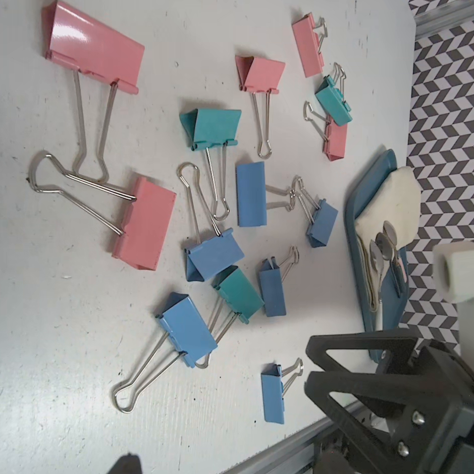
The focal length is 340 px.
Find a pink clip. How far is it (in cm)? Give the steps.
Pixel: (89, 49)
Endpoints: (80, 72), (104, 24)
Apparent size = sqrt((104 - 80)^2 + (72 - 24)^2) = 54 px
Physical size ≈ 2.8 cm
Depth = focal length * physical size / apparent size = 340 * 2.8 / 54 = 17.6 cm
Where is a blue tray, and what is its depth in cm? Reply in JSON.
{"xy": [384, 164], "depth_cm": 59.2}
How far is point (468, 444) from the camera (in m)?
0.180
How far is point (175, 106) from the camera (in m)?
0.248
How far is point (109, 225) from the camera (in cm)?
20.6
